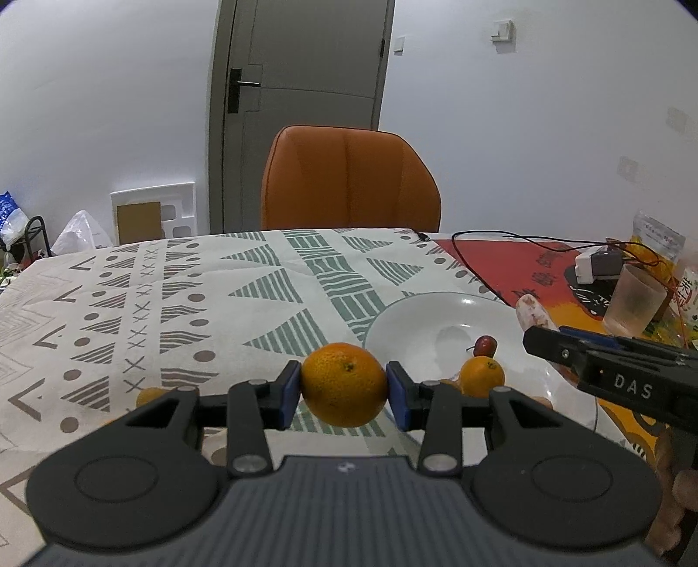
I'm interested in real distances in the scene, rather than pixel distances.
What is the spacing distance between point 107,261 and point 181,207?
1260 millimetres

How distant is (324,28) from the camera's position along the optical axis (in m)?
1.23

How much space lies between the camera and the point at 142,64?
39.73 inches

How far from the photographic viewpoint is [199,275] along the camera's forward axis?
356mm

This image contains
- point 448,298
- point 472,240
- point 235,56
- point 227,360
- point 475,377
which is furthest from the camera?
point 235,56

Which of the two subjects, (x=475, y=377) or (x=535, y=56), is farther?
(x=535, y=56)

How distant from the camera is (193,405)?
0.268 ft

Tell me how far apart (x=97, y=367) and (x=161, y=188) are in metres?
1.46

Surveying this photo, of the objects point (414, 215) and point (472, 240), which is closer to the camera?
point (472, 240)

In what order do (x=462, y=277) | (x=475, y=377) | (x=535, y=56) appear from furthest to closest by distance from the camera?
(x=535, y=56) > (x=462, y=277) > (x=475, y=377)

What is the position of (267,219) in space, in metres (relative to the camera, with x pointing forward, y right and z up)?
(0.633, -0.159, 0.146)

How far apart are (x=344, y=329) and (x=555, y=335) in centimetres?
19.3

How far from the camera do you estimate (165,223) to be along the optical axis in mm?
1446

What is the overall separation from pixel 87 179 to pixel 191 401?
1766 millimetres

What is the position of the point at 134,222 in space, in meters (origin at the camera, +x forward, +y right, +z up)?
(1.346, -1.058, 0.347)

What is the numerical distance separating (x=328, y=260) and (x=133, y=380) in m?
0.28

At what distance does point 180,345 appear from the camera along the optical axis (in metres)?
0.25

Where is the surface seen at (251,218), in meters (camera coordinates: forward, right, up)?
(1.645, -0.501, 0.389)

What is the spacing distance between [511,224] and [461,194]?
0.27 metres

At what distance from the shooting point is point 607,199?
59.4 cm

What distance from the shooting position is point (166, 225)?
4.757ft

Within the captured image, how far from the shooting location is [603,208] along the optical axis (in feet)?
2.00

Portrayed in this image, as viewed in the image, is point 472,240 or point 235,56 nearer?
point 472,240
